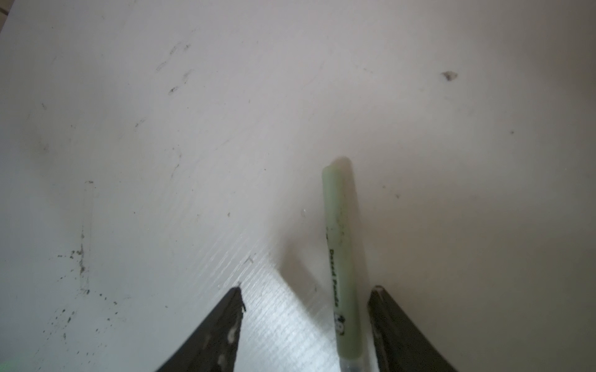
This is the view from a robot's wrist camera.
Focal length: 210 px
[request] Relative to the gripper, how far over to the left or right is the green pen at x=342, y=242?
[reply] right 0.7 inches
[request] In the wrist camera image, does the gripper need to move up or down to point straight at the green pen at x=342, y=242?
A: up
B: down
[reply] A
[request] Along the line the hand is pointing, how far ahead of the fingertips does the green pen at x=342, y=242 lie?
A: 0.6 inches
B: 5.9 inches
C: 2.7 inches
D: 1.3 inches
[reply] A
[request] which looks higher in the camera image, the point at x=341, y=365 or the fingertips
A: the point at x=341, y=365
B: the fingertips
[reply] B
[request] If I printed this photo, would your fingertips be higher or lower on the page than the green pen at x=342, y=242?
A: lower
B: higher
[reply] A
